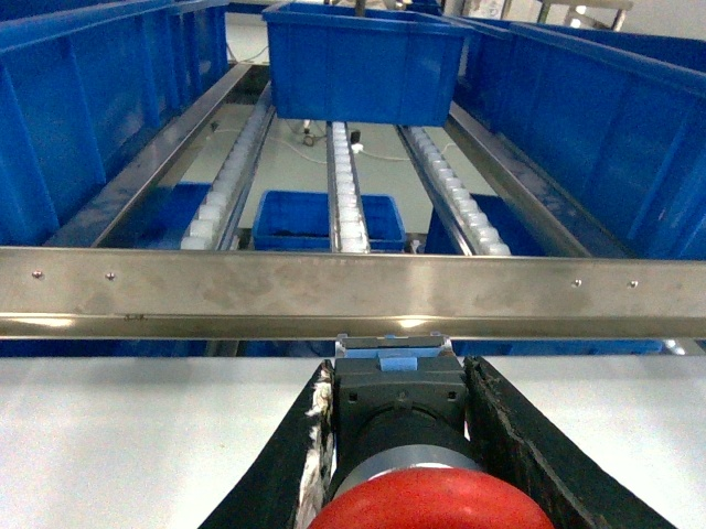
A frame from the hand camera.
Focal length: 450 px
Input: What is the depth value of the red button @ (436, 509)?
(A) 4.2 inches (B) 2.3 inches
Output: (B)
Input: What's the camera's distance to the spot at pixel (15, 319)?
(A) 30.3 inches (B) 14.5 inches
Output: (B)
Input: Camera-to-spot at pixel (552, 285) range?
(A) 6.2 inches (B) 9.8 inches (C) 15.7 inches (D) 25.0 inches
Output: (C)
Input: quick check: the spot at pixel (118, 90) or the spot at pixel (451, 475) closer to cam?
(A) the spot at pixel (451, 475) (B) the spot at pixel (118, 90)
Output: (A)
